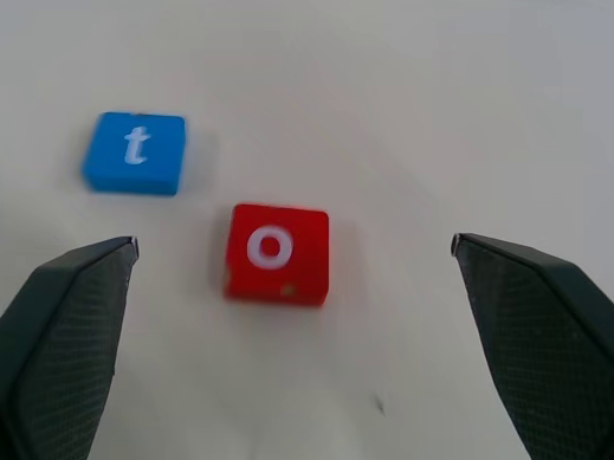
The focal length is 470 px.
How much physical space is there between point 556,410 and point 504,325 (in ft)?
0.056

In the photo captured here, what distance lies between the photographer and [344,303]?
15.1 cm

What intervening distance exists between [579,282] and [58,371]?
7.8 centimetres

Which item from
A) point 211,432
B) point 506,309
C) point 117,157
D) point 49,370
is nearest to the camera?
point 49,370

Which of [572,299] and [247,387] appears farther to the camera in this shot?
[247,387]

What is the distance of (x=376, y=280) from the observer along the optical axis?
6.12 inches

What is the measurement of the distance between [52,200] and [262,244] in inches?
3.18

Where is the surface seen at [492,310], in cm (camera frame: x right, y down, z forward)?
(3.5, 1.5, 9.0)

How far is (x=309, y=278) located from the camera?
0.152m

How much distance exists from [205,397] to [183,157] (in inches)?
3.53

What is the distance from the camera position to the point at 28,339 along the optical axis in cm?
5.9

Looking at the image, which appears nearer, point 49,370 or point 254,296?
point 49,370

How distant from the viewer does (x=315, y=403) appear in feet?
0.434

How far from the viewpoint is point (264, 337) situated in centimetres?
14.2

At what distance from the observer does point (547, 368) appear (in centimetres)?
7.4

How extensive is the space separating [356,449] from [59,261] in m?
0.090

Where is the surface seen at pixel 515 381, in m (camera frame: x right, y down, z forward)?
(0.035, 0.026, 0.082)

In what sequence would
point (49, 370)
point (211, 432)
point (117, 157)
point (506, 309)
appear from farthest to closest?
point (117, 157) → point (211, 432) → point (506, 309) → point (49, 370)

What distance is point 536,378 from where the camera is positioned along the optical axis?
7.6cm

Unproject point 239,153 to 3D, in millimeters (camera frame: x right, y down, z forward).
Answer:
(-27, -31, 186)

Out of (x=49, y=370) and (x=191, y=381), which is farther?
(x=191, y=381)

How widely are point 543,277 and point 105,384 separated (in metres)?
0.077

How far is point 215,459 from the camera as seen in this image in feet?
0.392
